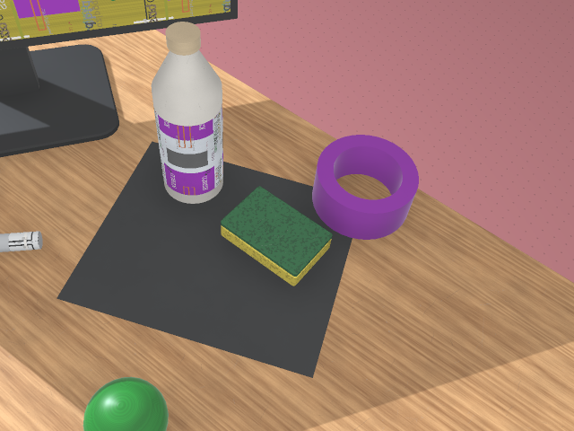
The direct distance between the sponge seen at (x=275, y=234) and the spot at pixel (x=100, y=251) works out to 18.1 cm.
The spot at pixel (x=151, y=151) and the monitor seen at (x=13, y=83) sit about 18.4 cm from each other.
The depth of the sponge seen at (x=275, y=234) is 62.7 cm.
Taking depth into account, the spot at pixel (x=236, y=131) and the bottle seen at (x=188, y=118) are 17.8 cm apart.
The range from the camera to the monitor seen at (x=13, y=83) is 72.7 cm.
